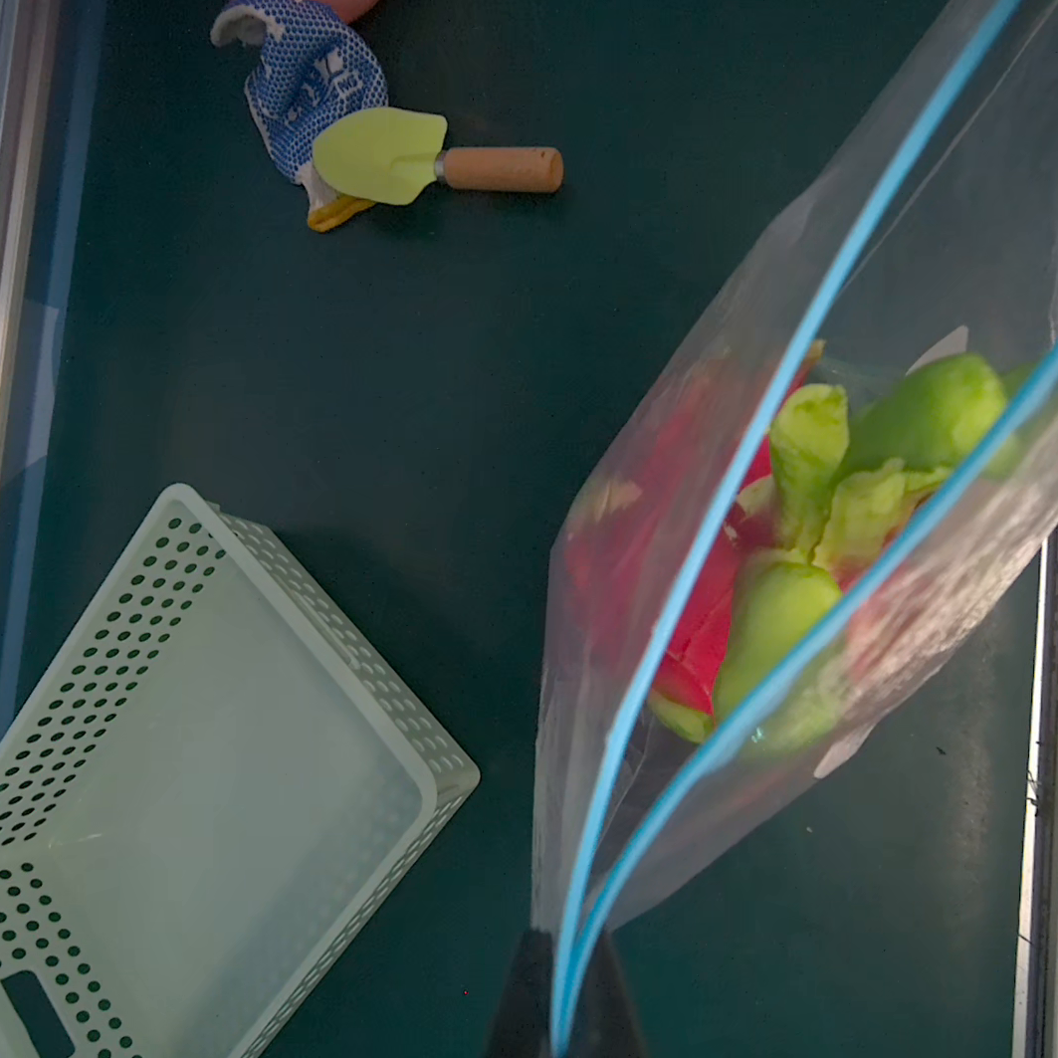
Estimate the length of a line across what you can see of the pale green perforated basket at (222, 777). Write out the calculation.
Physical size ≈ 24.6 cm
Edge pixels: (19, 715), (330, 964)
Apparent size = √((330 − 19)² + (964 − 715)²) = 398 px
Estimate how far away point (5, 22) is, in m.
0.496
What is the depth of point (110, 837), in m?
0.488
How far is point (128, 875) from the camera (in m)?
0.479
